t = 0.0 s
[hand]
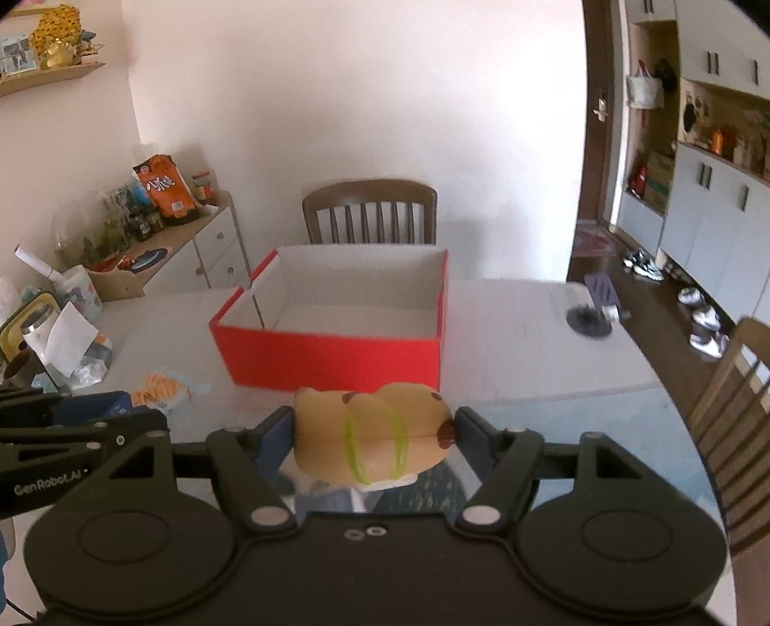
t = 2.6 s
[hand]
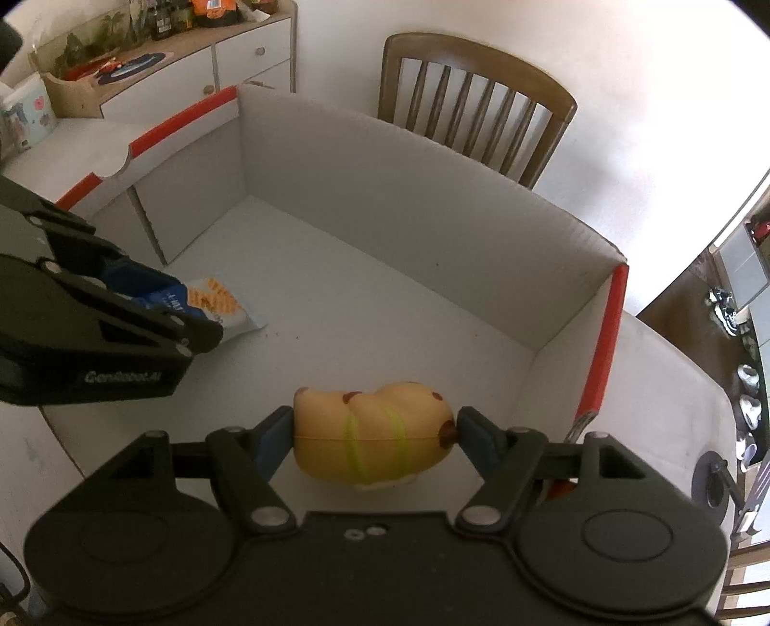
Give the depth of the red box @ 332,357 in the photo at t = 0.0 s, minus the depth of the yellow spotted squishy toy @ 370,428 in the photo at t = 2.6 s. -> 26.3 centimeters.
